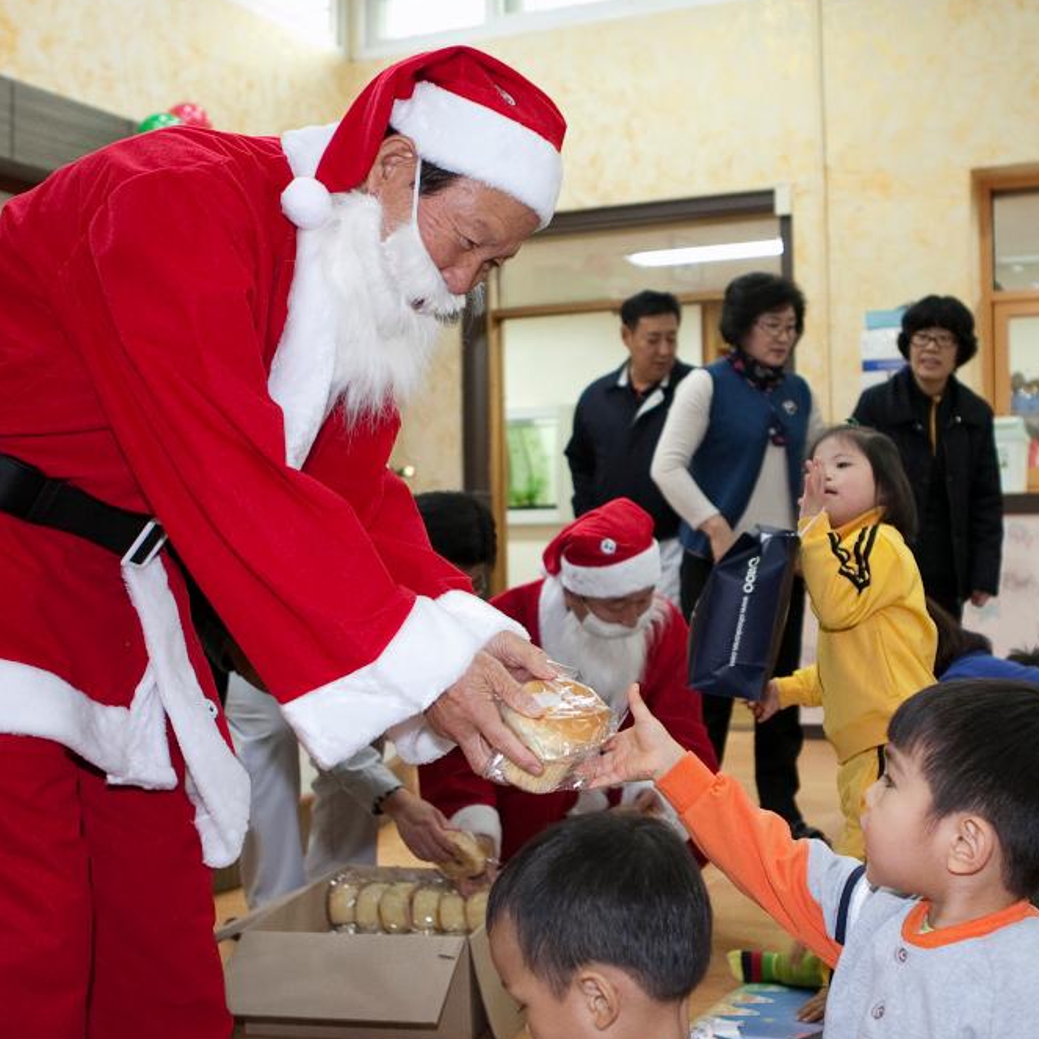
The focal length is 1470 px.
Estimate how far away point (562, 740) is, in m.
1.556
